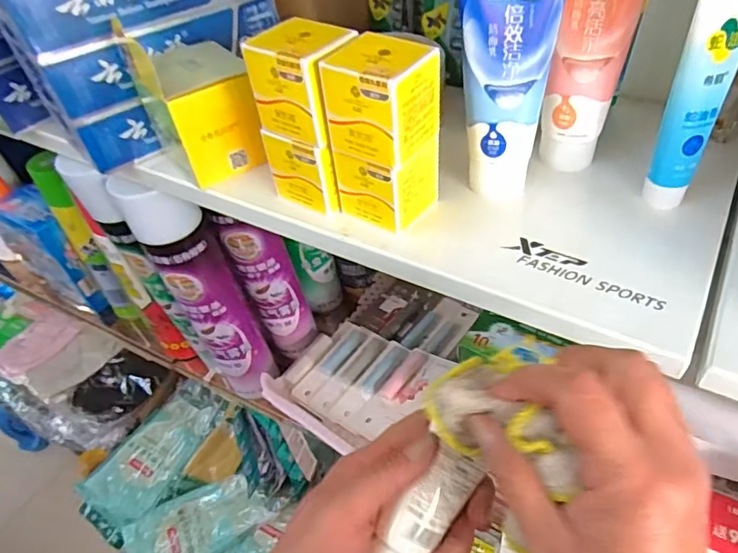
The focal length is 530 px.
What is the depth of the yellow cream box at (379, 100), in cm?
32.0
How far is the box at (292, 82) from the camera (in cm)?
33.6
